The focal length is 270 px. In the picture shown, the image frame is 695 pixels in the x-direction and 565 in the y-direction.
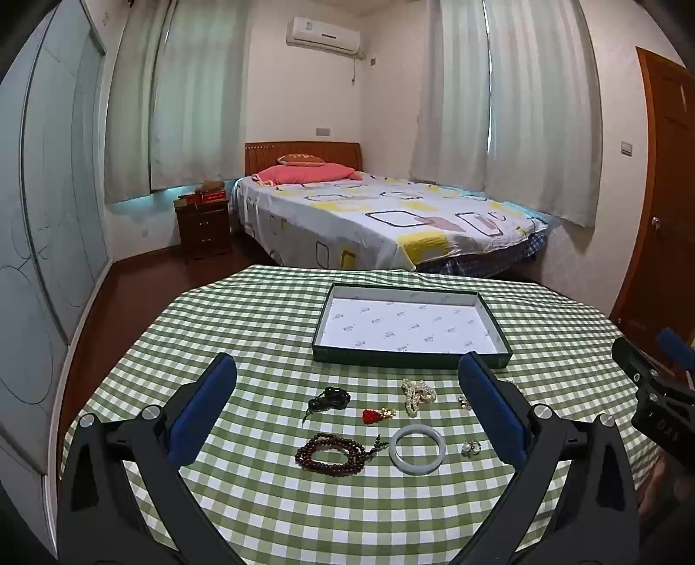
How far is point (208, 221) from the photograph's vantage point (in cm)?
194.4

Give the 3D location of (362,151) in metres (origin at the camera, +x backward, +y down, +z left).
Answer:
(-2.886, -1.507, -0.171)

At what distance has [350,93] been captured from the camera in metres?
2.558

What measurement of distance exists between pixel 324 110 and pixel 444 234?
2.442m

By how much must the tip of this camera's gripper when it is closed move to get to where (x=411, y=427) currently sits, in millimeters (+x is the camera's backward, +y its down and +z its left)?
(-162, 148, -79)

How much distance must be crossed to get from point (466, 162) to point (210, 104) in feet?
7.313

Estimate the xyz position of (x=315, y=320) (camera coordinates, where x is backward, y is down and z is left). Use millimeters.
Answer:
(-513, 76, 64)

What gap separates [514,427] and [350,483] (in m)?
0.247

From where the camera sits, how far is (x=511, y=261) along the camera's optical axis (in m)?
1.274

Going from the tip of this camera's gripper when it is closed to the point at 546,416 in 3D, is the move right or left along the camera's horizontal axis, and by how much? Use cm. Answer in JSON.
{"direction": "right", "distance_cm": 6.2}

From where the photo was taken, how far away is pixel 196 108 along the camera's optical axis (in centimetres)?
169.7

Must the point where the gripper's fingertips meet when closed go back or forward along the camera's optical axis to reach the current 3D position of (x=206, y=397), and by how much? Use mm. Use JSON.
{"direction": "back", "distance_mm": 53}

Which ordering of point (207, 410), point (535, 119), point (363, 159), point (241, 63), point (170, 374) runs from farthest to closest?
point (363, 159) → point (241, 63) → point (535, 119) → point (170, 374) → point (207, 410)

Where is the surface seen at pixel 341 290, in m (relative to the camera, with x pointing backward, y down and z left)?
(-0.579, 0.021, 0.015)

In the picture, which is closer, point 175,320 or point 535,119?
point 175,320

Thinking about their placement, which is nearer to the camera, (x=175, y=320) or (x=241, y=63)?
(x=175, y=320)

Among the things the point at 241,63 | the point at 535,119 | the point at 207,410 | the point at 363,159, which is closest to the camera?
the point at 207,410

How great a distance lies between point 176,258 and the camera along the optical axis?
2.030 meters

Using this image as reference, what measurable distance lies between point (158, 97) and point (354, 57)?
86.05 inches

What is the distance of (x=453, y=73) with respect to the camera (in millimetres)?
1563

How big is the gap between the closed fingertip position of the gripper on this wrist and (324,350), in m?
0.273

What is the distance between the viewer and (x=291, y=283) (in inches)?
25.17

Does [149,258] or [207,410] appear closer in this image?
[207,410]

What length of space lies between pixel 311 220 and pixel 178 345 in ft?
2.705

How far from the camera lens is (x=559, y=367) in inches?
14.50

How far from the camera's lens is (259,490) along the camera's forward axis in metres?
0.211

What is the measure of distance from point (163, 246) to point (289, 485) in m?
2.550
